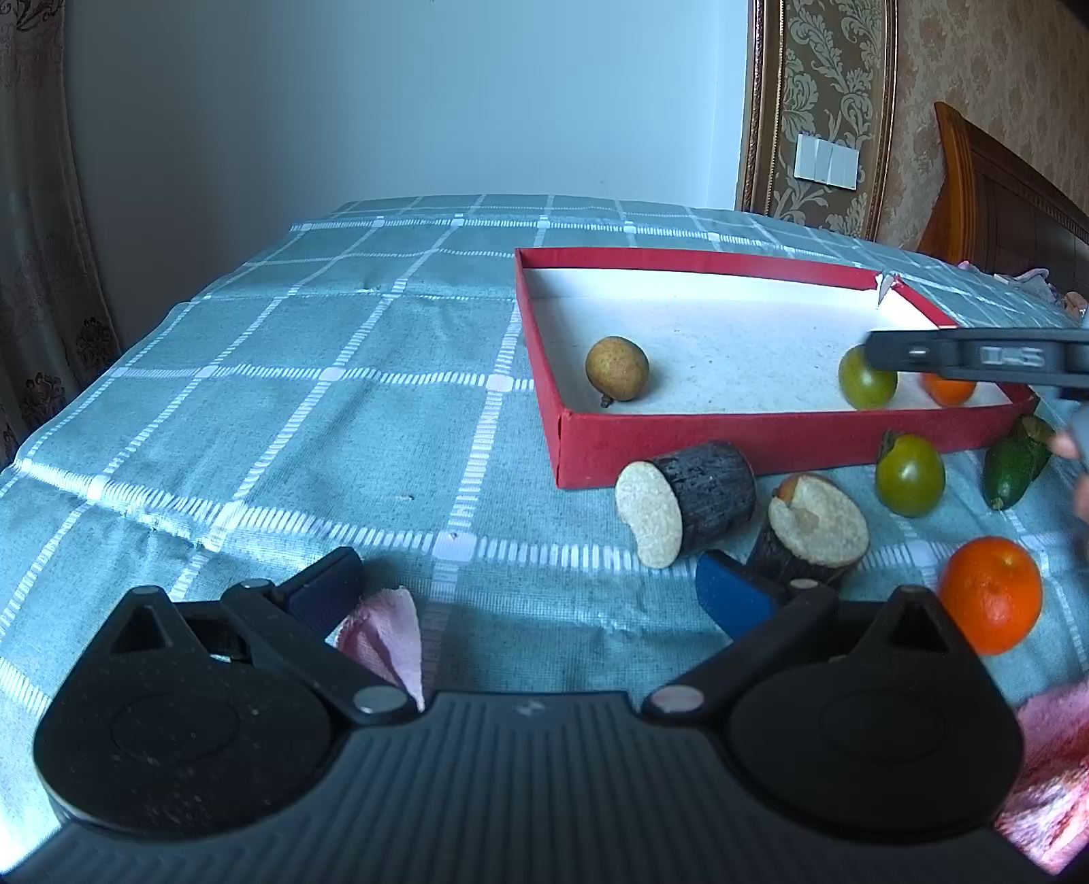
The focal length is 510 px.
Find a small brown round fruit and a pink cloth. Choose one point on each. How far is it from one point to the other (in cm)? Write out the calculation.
Small brown round fruit: pixel (618, 369), depth: about 20.8 cm
Pink cloth: pixel (380, 634), depth: about 11.9 cm
Gap across the image: about 10.8 cm
Depth gap = 20.8 - 11.9 = 8.9 cm
Straight-line distance = sqrt(gap across the image^2 + depth gap^2) = sqrt(10.8^2 + 8.9^2) = 14.0 cm
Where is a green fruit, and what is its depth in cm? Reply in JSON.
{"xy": [868, 388], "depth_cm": 21.3}
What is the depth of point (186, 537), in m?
0.154
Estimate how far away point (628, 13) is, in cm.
61.7
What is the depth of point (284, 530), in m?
0.160
